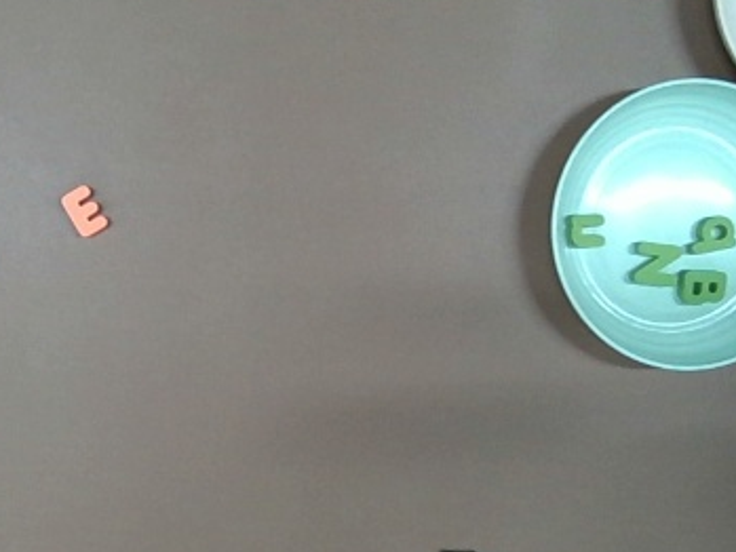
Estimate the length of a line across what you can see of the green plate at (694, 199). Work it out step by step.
Physical span ≈ 19.7 cm
Opposite edges: (692, 81), (692, 369)
Apparent span = 369 − 81 = 288 px
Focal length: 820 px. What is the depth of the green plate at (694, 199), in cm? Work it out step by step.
Depth = focal length × physical span / apparent span = 820 × 19.7 / 288 = 56.1 cm
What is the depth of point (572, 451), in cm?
58.6
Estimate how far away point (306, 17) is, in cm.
55.9
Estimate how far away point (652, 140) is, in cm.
56.8
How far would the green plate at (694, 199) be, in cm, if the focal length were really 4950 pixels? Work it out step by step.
Depth = focal length × physical span / apparent span = 4950 × 19.7 / 288 = 338.6 cm
